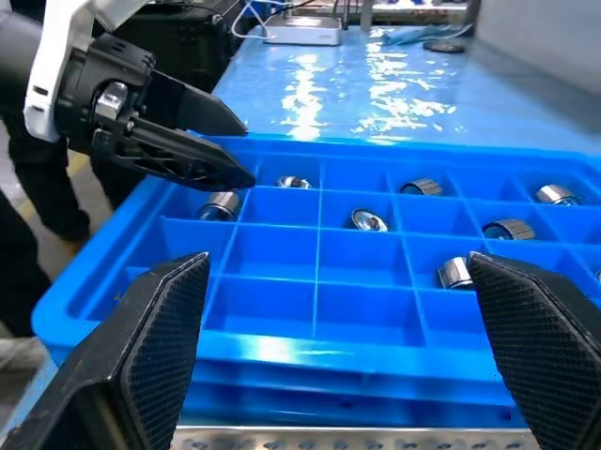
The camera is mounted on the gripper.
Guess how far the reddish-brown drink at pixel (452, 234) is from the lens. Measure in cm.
Can't see any reddish-brown drink
Locate the blue tray with one point.
(282, 281)
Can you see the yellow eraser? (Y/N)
N
